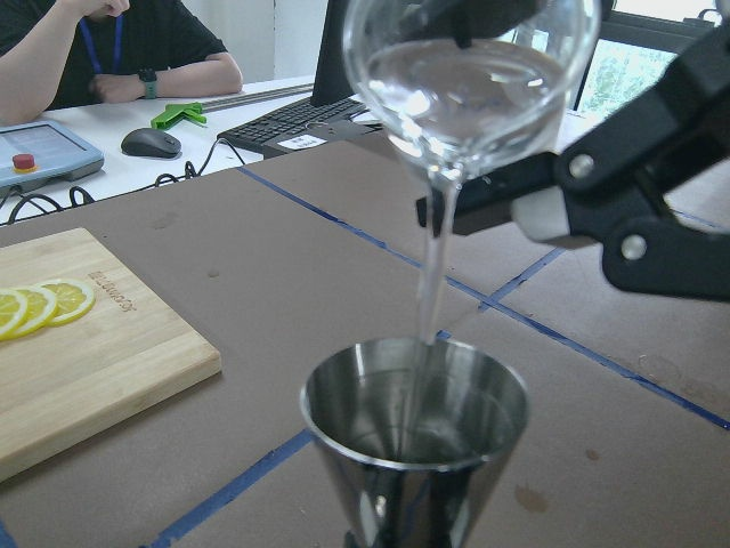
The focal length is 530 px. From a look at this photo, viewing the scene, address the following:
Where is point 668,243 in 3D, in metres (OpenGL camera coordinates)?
(0.055, 0.006, -0.095)

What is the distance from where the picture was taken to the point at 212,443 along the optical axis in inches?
13.23

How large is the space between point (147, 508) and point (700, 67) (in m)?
0.32

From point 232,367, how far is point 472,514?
31.0 centimetres

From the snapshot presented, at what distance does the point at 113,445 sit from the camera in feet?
1.07

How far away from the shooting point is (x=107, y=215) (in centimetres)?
57.0

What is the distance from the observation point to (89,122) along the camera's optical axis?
3.601ft

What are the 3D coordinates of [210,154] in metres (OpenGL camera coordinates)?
(-0.287, 0.226, -0.983)

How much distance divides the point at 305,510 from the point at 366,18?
0.27 meters

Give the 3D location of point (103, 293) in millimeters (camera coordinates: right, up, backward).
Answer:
(-210, -14, -425)

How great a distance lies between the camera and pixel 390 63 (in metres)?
0.11

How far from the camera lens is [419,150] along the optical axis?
115 millimetres

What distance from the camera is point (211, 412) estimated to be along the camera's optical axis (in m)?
0.36

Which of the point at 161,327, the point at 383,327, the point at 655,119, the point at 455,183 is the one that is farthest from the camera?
the point at 383,327

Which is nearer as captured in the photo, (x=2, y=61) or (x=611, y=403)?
(x=611, y=403)

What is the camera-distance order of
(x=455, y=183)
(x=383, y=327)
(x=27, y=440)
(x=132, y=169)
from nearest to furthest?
(x=455, y=183), (x=27, y=440), (x=383, y=327), (x=132, y=169)

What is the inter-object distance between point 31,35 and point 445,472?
1227mm

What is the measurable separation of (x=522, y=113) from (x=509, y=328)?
0.38 meters

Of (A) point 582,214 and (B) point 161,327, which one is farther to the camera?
(B) point 161,327

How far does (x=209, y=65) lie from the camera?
131.1 centimetres

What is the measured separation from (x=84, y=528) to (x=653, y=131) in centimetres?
31.8

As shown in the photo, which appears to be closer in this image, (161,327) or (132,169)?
(161,327)

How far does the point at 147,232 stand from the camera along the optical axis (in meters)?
0.55
